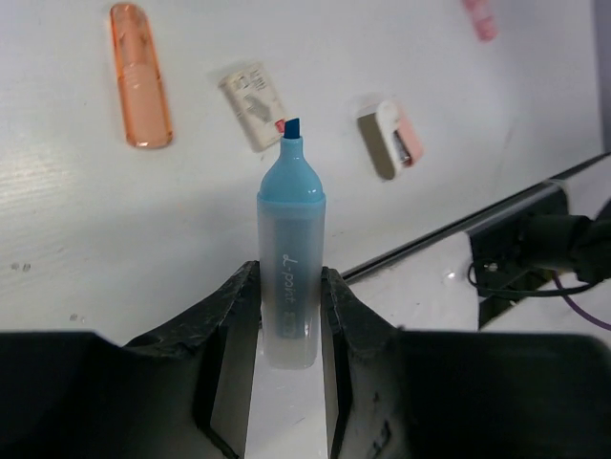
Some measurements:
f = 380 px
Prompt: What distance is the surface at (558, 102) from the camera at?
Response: Maybe 48.6 cm.

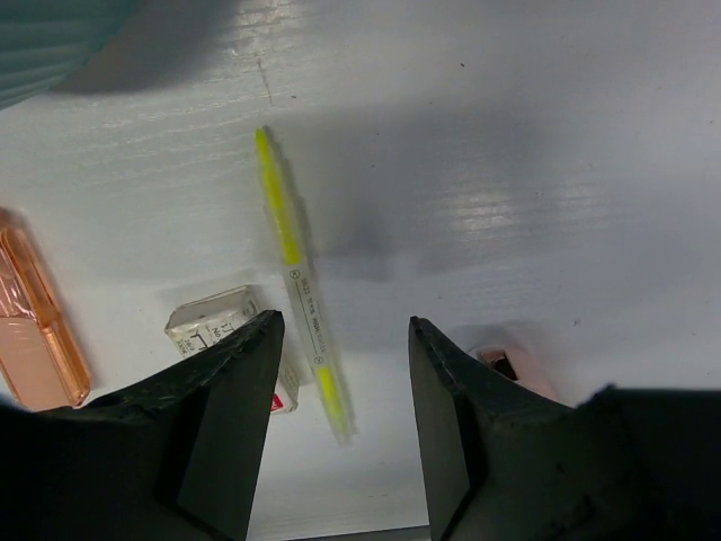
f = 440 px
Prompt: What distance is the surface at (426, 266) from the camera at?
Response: Maybe 16.4 cm.

